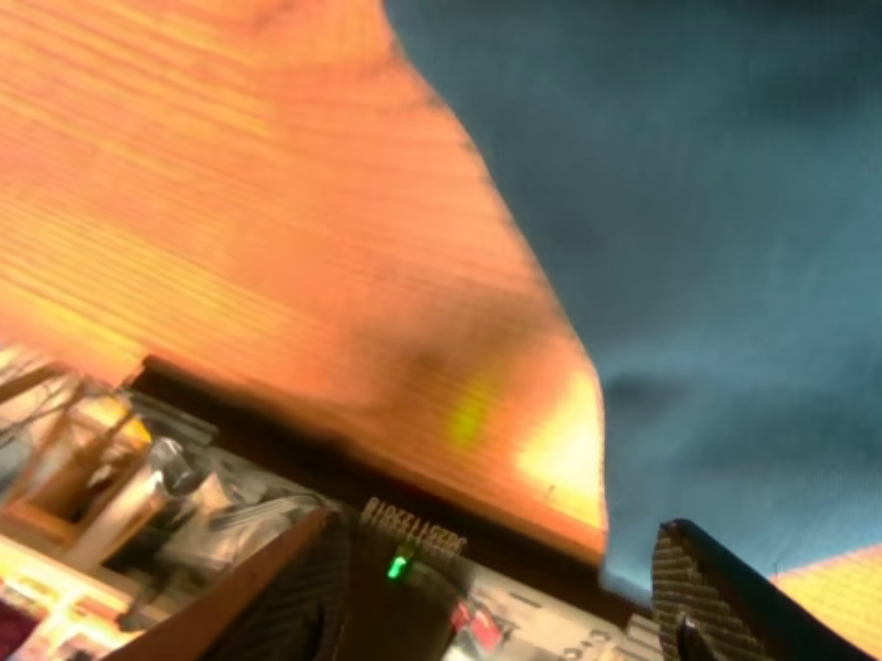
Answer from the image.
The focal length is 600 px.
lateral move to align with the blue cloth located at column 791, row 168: 5.7 centimeters right
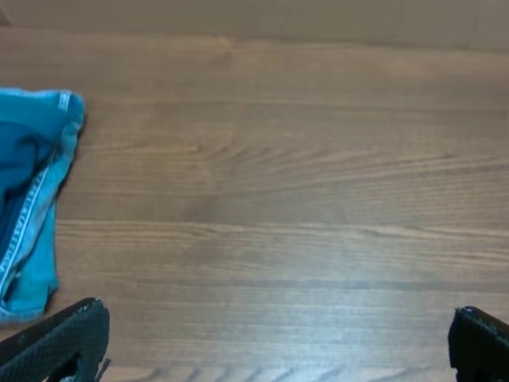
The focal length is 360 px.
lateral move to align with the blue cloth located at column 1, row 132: 29.7 centimeters left
